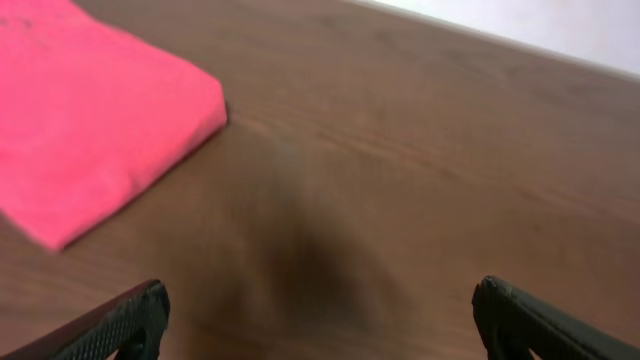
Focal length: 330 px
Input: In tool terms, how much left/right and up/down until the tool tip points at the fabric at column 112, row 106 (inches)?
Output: Move the gripper 5.7 in to the left and 0.8 in up.
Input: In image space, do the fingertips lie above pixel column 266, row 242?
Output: No.
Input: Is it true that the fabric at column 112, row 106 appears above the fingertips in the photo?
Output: Yes.
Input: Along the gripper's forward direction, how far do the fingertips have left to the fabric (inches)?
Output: 6.0 in forward.
